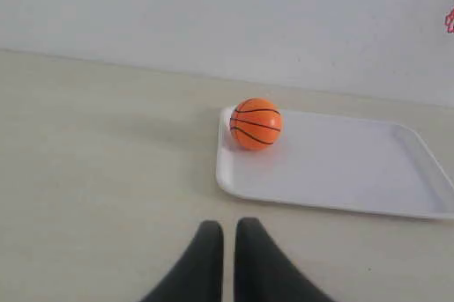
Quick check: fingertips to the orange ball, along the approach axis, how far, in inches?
14.1
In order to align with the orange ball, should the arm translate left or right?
right
